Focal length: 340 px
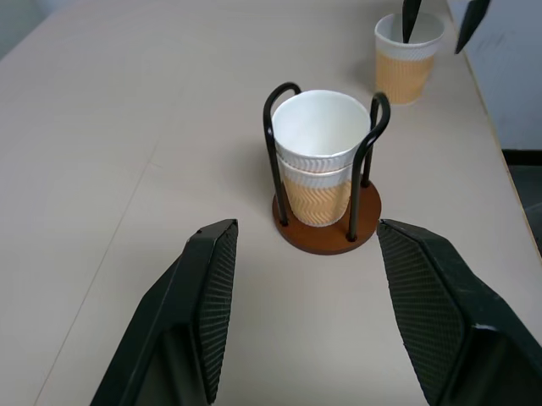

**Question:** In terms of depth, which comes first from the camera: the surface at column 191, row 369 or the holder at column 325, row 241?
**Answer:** the surface at column 191, row 369

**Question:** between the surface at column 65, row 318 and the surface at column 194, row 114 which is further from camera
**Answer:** the surface at column 194, row 114

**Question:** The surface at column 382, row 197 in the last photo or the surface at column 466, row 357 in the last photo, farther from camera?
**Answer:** the surface at column 382, row 197 in the last photo

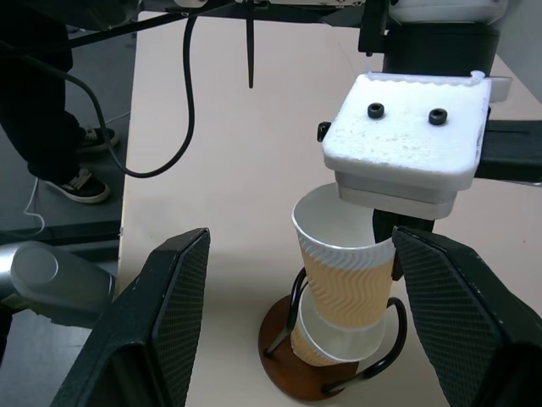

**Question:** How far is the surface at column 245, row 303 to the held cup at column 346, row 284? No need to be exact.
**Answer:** 0.19 metres

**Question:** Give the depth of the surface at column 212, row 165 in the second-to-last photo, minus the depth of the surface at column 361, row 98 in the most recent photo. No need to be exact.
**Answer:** 0.29 metres

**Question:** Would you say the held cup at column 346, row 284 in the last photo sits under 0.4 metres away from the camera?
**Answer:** yep

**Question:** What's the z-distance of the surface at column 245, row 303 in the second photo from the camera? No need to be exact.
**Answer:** 0.37 metres

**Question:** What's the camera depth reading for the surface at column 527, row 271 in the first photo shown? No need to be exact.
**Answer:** 0.30 metres

